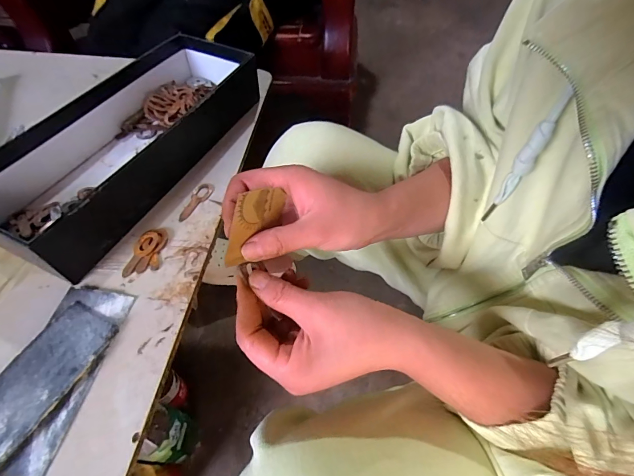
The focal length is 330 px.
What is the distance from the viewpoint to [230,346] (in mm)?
715

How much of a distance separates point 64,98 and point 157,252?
0.334 meters

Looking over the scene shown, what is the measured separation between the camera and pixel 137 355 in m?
0.277

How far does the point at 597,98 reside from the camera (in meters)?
0.197

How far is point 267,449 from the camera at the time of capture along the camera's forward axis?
22.4 cm

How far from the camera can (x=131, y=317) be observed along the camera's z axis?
0.296 m

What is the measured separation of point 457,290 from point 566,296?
135 millimetres

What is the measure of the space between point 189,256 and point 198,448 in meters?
0.455

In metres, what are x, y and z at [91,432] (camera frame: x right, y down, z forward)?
(-0.164, 0.142, 0.243)

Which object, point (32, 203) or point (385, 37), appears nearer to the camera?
point (32, 203)

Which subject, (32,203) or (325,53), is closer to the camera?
(32,203)

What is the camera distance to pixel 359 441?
0.222 m

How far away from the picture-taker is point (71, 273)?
1.005ft

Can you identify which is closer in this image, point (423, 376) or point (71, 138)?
point (423, 376)

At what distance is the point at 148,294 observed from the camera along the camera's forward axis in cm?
30.8

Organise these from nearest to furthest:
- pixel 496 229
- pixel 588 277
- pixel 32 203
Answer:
pixel 588 277 < pixel 496 229 < pixel 32 203

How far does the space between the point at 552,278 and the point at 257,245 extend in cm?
23.5

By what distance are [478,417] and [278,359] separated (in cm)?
14.9

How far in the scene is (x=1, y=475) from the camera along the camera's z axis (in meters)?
0.226

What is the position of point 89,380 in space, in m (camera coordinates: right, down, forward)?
(-0.179, 0.112, 0.264)

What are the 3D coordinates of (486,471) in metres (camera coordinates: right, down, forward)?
(0.121, 0.166, 0.239)

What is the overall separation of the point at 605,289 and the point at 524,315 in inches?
3.35

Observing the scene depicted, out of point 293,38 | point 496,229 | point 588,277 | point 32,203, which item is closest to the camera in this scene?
point 588,277
